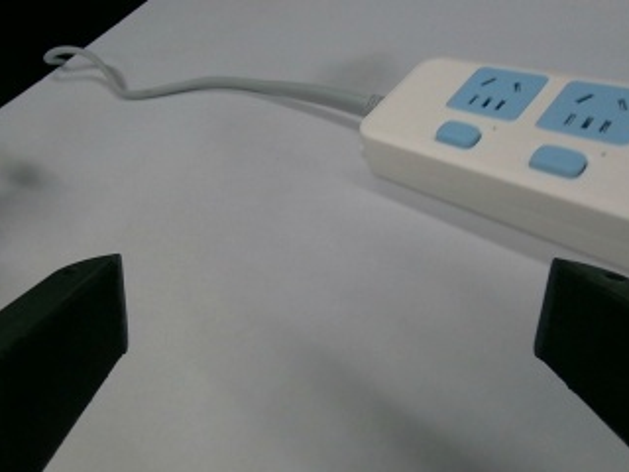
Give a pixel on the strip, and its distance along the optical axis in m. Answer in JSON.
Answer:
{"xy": [559, 156], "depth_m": 0.171}

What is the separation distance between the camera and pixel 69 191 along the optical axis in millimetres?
316

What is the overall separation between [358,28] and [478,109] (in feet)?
0.578

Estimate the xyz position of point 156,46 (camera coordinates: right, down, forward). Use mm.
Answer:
(-169, -203, 445)

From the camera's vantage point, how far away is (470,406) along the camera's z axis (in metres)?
0.150

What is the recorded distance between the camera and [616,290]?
0.079 m

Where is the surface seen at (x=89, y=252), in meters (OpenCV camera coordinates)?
(-0.144, 0.011, 0.263)

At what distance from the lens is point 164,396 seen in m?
0.186

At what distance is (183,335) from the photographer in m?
0.203

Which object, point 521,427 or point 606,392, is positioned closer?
point 606,392

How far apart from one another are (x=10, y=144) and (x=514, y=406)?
1.560 ft

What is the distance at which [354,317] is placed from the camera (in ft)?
0.602

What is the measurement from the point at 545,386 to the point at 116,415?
0.568 ft

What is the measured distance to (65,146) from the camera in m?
0.365

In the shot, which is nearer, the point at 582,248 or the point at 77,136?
the point at 582,248

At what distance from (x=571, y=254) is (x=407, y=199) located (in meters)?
0.073

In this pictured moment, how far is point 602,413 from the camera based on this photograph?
81 mm

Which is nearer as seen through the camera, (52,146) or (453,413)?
(453,413)
